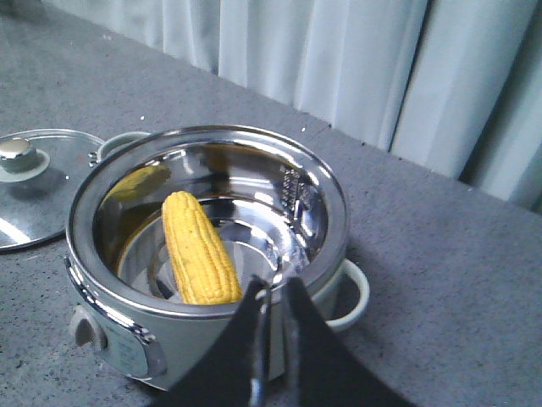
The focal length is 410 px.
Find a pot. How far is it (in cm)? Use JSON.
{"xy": [272, 199], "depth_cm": 45.2}
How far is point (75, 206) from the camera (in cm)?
34.1
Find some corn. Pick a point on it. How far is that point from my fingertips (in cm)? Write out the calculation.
Where the fingertips would meet: at (276, 307), depth: about 11.7 cm
Corn: at (206, 275), depth: about 33.8 cm
Ahead = object depth - fingertip depth = 33.8 - 11.7 = 22.1 cm
Right of the fingertips: about -5.6 cm
Down from the fingertips: about 3.4 cm
Total distance = sqrt(ahead^2 + right^2 + down^2) = sqrt(22.1^2 + (-5.6)^2 + 3.4^2) = 23.1 cm
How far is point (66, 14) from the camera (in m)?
1.022
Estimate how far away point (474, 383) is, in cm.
39.1
